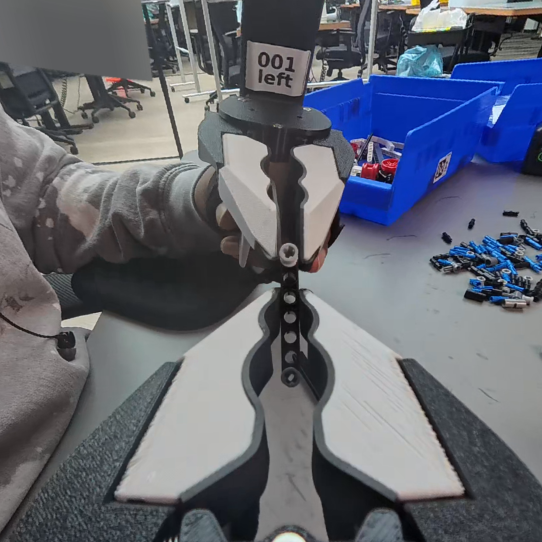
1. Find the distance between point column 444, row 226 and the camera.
About 16.1 inches.
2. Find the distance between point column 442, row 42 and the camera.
About 104.5 inches.
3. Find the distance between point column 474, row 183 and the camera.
About 19.8 inches.
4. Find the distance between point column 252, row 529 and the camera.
About 6.4 inches.
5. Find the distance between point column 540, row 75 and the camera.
About 26.6 inches.
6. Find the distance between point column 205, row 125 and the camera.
About 8.8 inches.
